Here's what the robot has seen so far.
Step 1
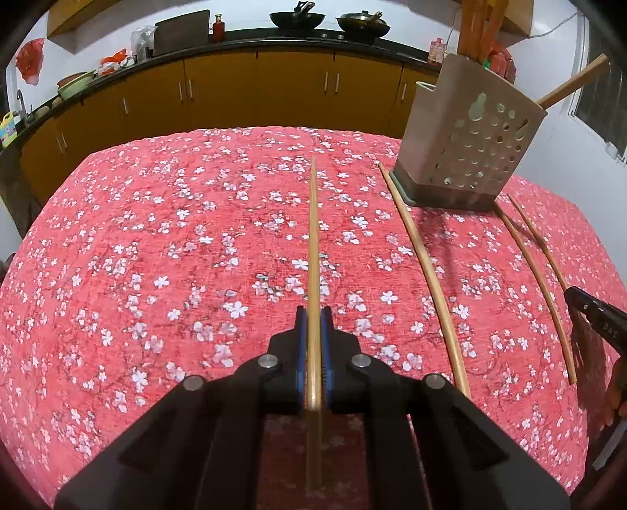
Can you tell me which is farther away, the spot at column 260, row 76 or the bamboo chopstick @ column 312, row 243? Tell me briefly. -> The spot at column 260, row 76 is more distant.
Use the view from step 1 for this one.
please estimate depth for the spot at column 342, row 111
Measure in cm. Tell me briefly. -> That's 114.3cm.
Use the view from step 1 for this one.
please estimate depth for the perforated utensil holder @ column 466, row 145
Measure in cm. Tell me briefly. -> About 15.8cm.
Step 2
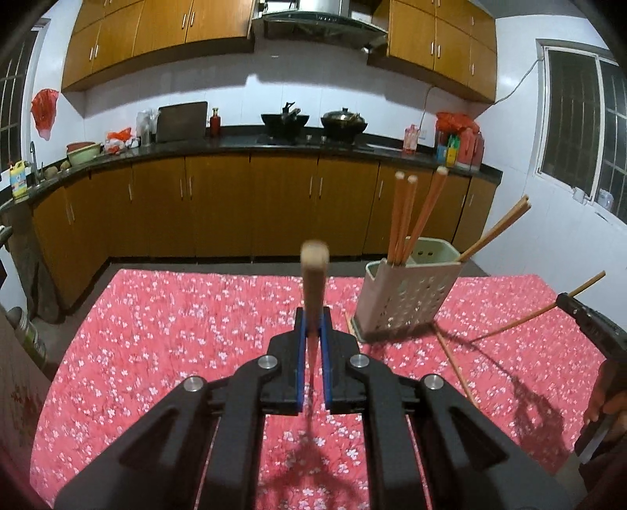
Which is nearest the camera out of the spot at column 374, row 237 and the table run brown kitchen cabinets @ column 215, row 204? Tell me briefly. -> The table run brown kitchen cabinets @ column 215, row 204 is nearer.
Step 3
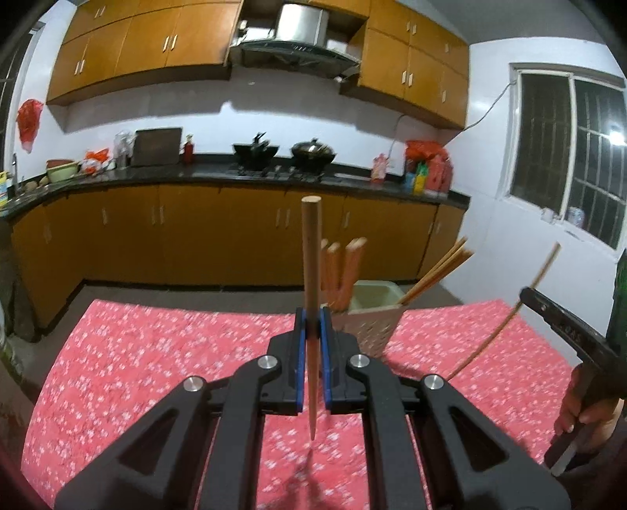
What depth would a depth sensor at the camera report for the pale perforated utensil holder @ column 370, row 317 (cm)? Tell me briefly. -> Estimated at 31.4cm.
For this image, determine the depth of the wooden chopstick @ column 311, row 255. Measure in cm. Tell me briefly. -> It's about 9.1cm away.
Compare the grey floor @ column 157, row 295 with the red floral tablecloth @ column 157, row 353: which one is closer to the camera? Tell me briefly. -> The nearer one is the red floral tablecloth.
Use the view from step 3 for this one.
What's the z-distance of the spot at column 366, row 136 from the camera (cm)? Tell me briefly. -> Maybe 187.8cm.
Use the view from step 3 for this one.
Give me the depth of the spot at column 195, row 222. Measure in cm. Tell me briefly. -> Roughly 128.0cm.
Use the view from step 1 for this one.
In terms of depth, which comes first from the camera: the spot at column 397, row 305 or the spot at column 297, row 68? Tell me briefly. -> The spot at column 397, row 305 sits closer.
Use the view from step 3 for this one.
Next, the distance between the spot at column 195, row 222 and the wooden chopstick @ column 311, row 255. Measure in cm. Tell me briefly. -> My estimate is 138.6cm.
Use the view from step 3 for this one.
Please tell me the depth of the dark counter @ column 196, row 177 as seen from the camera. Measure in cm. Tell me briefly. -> Approximately 118.0cm.
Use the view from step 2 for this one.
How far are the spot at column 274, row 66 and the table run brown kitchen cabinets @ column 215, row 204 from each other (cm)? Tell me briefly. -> Estimated: 114.9cm.
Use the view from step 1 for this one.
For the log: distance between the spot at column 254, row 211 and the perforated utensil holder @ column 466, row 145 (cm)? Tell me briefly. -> Best guess: 18.7cm.
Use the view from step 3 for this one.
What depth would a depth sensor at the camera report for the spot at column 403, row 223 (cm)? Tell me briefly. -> About 166.5cm.
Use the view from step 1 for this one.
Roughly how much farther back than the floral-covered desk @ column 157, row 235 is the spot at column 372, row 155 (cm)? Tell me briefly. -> The spot at column 372, row 155 is 9.7cm farther back.
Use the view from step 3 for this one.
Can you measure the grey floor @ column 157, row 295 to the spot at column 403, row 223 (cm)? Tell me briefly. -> approx 180.0cm
